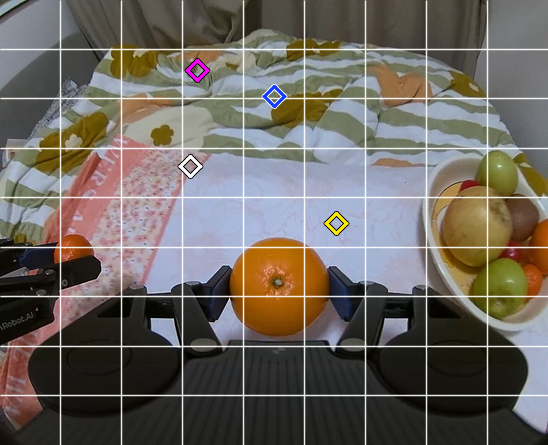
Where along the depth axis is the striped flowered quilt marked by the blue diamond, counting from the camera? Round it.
0.67 meters
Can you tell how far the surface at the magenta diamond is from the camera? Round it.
0.80 meters
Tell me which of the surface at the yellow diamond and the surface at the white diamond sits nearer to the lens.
The surface at the yellow diamond
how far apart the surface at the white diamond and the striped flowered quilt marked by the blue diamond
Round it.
0.45 meters
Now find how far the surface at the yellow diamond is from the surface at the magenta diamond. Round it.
0.85 meters
